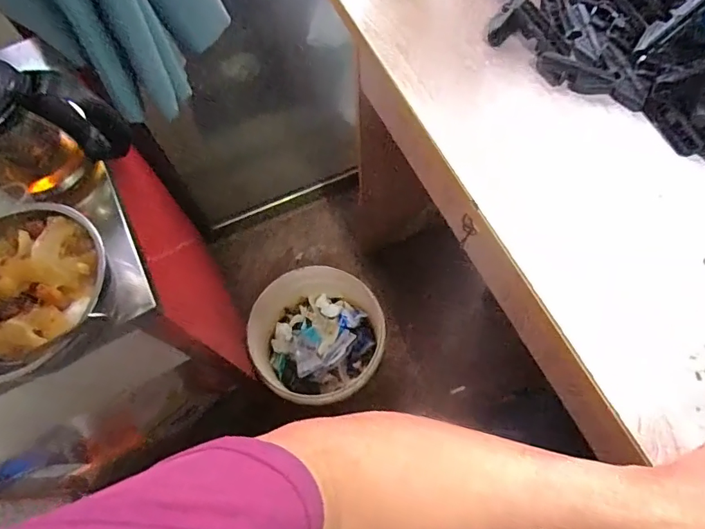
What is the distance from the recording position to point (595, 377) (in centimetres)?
34.9

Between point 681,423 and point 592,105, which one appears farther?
point 592,105

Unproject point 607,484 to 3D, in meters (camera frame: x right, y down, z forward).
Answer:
(0.151, 0.131, 0.277)

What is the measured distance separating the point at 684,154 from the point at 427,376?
80.3 cm

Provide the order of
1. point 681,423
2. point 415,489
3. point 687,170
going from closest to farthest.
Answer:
point 415,489 → point 681,423 → point 687,170

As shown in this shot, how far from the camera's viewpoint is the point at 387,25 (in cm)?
49.8

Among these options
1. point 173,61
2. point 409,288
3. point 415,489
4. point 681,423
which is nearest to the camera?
point 415,489

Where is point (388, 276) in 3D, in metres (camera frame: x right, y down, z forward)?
(0.091, 0.030, 1.194)

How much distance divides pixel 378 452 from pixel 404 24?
0.427 m

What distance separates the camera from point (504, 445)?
1.014ft

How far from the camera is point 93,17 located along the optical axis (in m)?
0.488

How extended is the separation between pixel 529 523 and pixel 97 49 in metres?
0.594

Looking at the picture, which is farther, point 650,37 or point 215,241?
point 215,241

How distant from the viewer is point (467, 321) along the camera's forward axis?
1.120 meters

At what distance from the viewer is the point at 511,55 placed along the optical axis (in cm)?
47.6

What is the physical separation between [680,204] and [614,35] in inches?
7.03

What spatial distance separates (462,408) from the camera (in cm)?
108.1

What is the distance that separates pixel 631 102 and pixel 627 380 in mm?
260

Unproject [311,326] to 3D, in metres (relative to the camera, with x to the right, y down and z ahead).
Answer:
(-0.094, 0.143, 1.078)

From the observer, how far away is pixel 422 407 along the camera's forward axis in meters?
1.108

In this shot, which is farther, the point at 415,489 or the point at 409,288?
the point at 409,288

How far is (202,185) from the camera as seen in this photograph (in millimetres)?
1345

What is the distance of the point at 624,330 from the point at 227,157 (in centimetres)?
118.7
